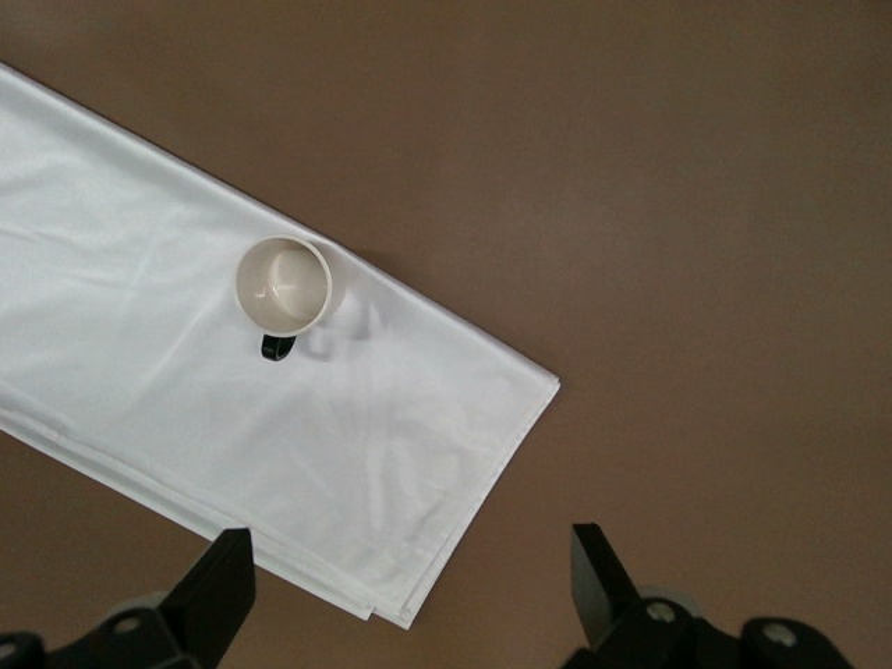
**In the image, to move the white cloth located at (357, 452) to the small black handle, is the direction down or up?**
up

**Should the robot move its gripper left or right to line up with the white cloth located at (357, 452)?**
left

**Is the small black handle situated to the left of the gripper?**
yes

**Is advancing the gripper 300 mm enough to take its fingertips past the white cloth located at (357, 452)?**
no

